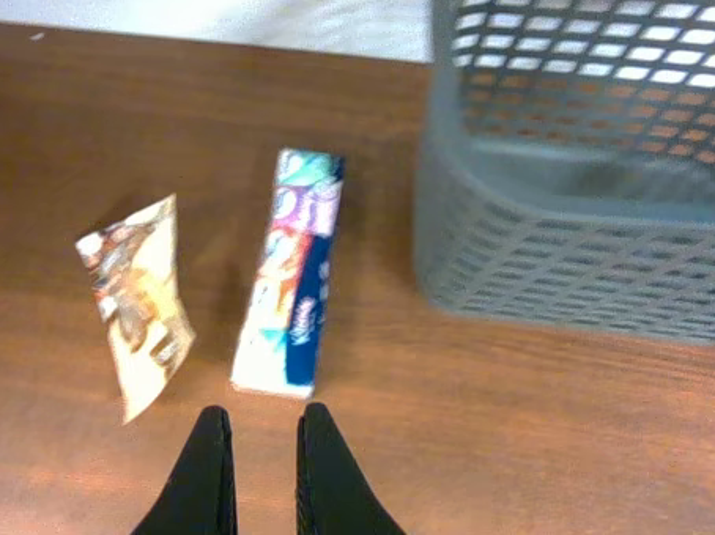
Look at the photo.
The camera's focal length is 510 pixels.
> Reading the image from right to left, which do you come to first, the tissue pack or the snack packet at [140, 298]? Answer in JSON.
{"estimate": "the tissue pack"}
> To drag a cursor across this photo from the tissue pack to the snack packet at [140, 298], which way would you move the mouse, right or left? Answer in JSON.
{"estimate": "left"}
